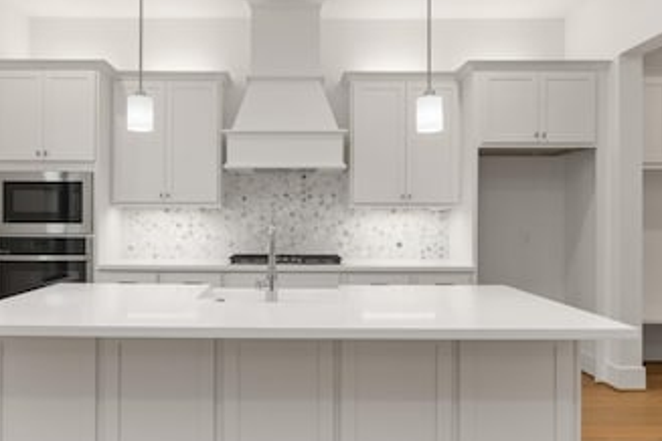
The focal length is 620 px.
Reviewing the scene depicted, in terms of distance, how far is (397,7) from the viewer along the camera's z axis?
5043 millimetres

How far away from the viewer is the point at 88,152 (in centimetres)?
460

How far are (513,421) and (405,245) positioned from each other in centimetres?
301

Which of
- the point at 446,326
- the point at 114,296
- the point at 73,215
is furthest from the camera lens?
the point at 73,215

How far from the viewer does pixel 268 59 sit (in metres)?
4.83

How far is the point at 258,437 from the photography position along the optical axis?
238 centimetres

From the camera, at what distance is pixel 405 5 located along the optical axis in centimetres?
500

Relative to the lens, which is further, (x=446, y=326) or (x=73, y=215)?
(x=73, y=215)

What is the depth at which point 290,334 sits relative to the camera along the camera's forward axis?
2051 mm

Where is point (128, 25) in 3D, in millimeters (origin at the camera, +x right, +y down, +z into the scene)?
(-1731, -1661, 5185)

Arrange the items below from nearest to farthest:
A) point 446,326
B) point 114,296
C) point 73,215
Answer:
point 446,326 < point 114,296 < point 73,215

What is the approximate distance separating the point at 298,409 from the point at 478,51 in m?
3.97

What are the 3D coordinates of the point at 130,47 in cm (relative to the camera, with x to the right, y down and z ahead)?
(-171, -147, 519)

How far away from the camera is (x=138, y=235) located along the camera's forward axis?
17.1 feet

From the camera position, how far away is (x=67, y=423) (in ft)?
7.60

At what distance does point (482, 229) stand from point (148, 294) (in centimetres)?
334

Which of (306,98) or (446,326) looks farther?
(306,98)

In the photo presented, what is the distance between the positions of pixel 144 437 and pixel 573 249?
397cm

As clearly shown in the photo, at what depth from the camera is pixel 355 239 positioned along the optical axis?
5.34 metres

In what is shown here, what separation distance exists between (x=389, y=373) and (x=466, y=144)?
2.97 m

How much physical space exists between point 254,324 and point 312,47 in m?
3.26

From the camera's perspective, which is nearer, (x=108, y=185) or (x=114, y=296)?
(x=114, y=296)

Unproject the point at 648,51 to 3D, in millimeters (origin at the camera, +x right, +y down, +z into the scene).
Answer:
(2272, -1215, 4642)
